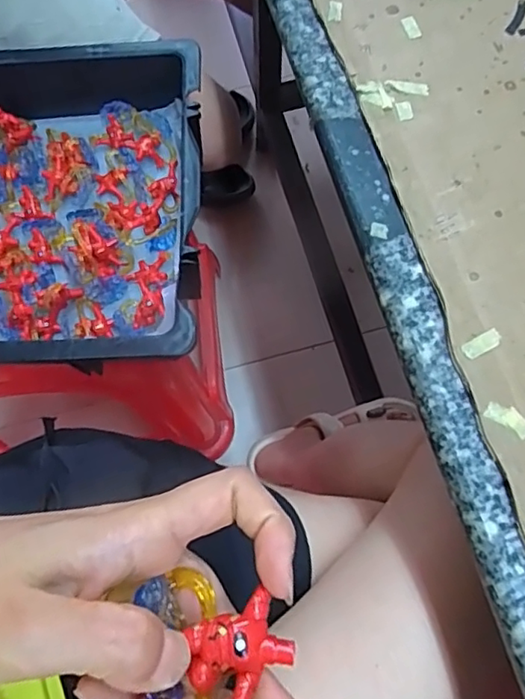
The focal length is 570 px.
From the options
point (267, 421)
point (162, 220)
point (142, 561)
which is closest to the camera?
point (142, 561)

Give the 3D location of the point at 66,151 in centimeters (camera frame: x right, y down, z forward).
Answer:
(-20.1, -20.4, 56.1)

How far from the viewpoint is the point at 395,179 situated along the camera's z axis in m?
0.295

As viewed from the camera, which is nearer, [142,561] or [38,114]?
[142,561]

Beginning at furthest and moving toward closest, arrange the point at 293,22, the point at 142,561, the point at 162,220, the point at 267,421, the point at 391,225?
the point at 267,421
the point at 162,220
the point at 293,22
the point at 391,225
the point at 142,561

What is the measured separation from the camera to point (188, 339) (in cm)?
43.2

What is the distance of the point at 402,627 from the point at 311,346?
0.714 m

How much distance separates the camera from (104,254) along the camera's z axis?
52.3cm

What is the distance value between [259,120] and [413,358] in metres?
0.912

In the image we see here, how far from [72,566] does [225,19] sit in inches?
41.35

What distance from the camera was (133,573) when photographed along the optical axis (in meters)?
0.196

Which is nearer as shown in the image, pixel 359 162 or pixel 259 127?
pixel 359 162

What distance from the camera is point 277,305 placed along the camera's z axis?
3.500 feet

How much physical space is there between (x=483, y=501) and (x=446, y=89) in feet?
0.704

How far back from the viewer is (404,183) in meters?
0.293

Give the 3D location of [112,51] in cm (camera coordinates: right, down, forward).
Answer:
(-14.2, -28.3, 50.9)

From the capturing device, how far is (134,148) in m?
0.556

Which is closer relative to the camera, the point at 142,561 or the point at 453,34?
the point at 142,561

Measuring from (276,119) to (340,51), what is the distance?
787 mm

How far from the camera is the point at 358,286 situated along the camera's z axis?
3.490 feet

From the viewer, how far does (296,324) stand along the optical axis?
104.9 centimetres

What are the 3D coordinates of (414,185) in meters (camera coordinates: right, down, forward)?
(0.078, -0.086, 0.292)
